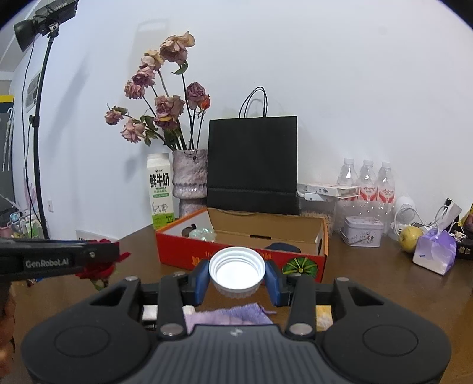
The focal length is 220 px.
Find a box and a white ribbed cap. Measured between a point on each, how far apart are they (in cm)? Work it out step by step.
Box: at (189, 250), depth ≈ 40.8 cm
White ribbed cap: at (236, 270), depth ≈ 12.9 cm
Gap across the image ≈ 9.8 cm
Depth gap = 40.8 - 12.9 = 27.9 cm
Distance = √(gap across the image² + depth gap²) = √(9.8² + 27.9²) = 29.6 cm
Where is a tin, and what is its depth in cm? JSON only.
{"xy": [361, 231], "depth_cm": 50.9}
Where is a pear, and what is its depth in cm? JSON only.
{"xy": [409, 234], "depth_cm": 43.5}
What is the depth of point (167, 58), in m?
0.403
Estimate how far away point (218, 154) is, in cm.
61.0
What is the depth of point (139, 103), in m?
0.772
